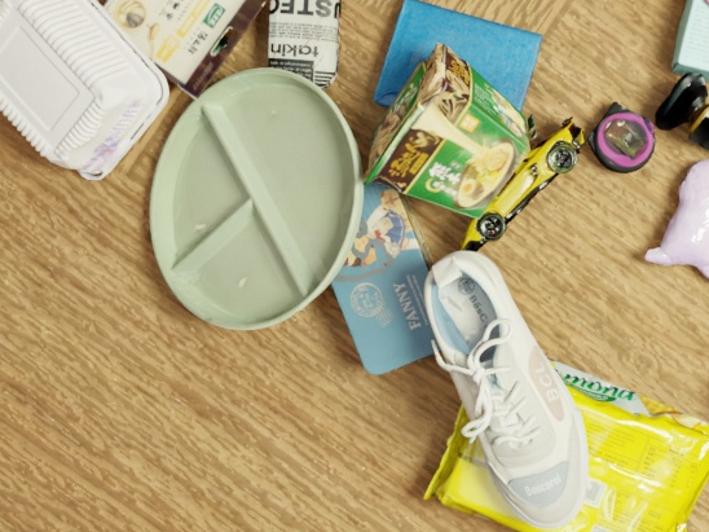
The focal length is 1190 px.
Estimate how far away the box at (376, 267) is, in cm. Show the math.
Edges: (364, 185), (430, 356)
Real size parallel to the image plane: about 16.2 cm
Apparent size = sqrt((430 - 364)^2 + (356 - 185)^2) = 183 px
Distance from the camera = focal length * real size / apparent size = 1190 * 16.2 / 183 = 105.3 cm
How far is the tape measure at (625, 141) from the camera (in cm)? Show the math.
Edges: (596, 123), (649, 159)
Real size parallel to the image plane: about 5.7 cm
Apparent size = sqrt((649 - 596)^2 + (159 - 123)^2) = 64 px
Distance from the camera = focal length * real size / apparent size = 1190 * 5.7 / 64 = 106.0 cm
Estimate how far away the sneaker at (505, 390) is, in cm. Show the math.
Edges: (431, 267), (575, 516)
Real size parallel to the image plane: about 23.4 cm
Apparent size = sqrt((575 - 431)^2 + (516 - 267)^2) = 288 px
Distance from the camera = focal length * real size / apparent size = 1190 * 23.4 / 288 = 96.7 cm
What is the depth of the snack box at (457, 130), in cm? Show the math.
Edges: (453, 51), (365, 180)
Real size parallel to the image plane: about 13.2 cm
Apparent size = sqrt((453 - 365)^2 + (180 - 51)^2) = 156 px
Distance from the camera = focal length * real size / apparent size = 1190 * 13.2 / 156 = 100.7 cm
